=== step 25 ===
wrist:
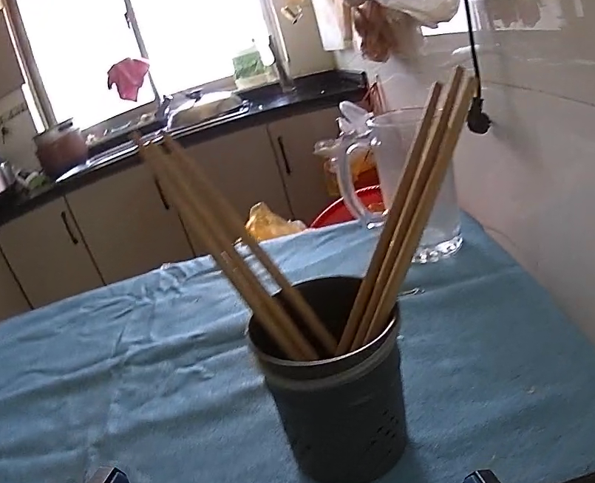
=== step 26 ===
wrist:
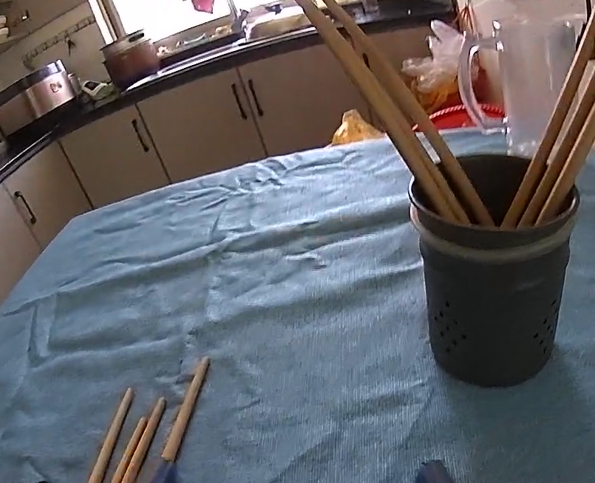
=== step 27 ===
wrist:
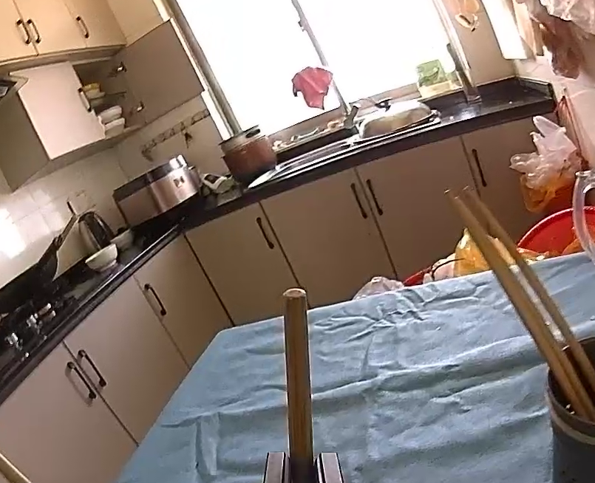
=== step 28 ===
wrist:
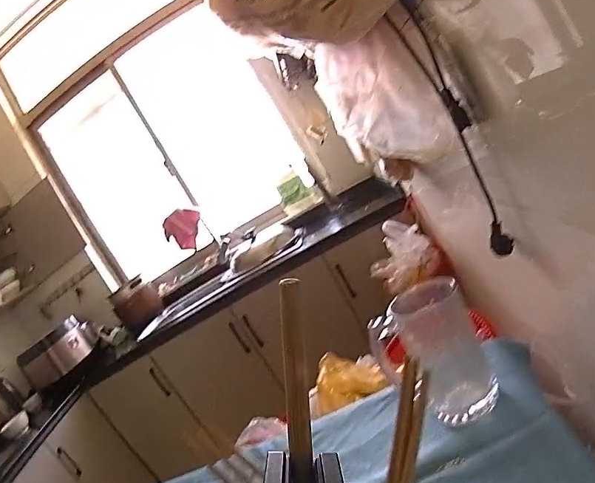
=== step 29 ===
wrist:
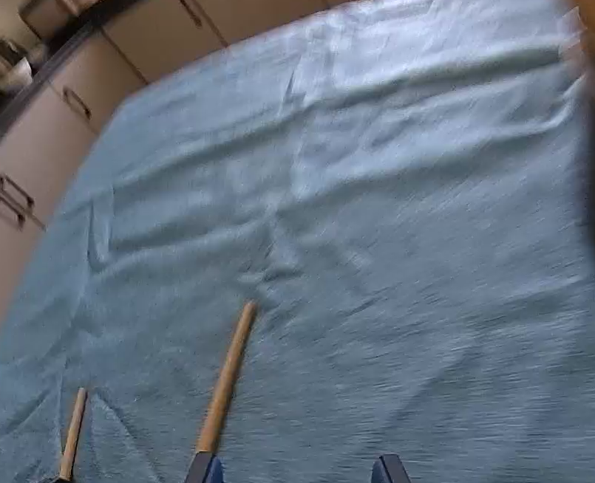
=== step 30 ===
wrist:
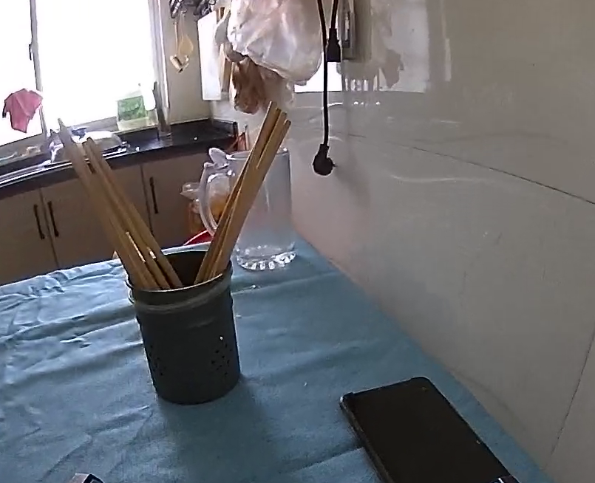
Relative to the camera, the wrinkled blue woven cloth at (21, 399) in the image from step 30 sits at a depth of 0.34m.
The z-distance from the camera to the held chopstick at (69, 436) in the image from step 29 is 0.23m.
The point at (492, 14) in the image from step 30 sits 0.39m from the camera.
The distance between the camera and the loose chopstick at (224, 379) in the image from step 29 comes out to 0.21m.
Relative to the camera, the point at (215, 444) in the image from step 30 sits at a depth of 0.29m.
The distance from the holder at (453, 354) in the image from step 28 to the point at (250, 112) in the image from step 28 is 1.78m.
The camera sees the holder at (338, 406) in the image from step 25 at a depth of 0.21m.
